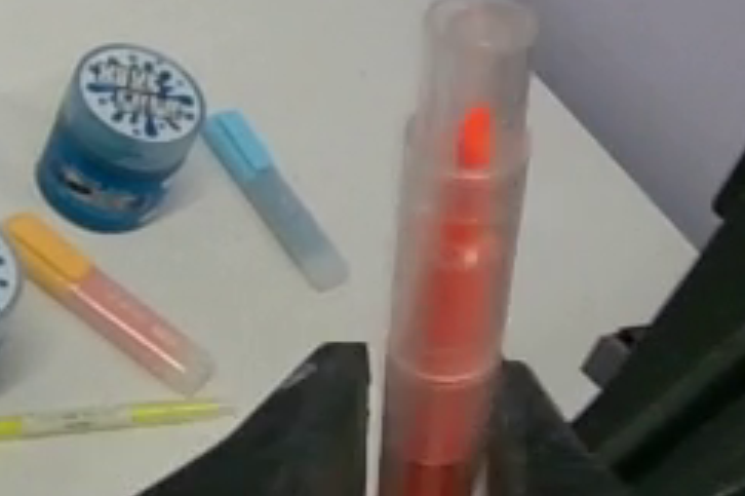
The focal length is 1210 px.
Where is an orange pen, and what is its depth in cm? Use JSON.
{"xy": [435, 355], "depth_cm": 10.6}
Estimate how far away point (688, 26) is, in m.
0.845
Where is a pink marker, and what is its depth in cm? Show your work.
Position in the image: (56, 263)
Edges: (4, 223), (203, 383)
Apparent span = sqrt((203 - 4)^2 + (383 - 223)^2) = 255 px
Real span ≈ 11.7 cm
Distance = focal length * real span / apparent span = 1210 * 11.7 / 255 = 55.5 cm
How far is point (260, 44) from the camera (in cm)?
74.5
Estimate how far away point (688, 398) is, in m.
0.162
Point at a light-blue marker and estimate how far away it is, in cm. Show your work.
Position in the image: (229, 137)
Edges: (216, 116), (334, 285)
Apparent span = sqrt((334 - 216)^2 + (285 - 116)^2) = 206 px
Real span ≈ 11.4 cm
Distance = focal length * real span / apparent span = 1210 * 11.4 / 206 = 67.0 cm
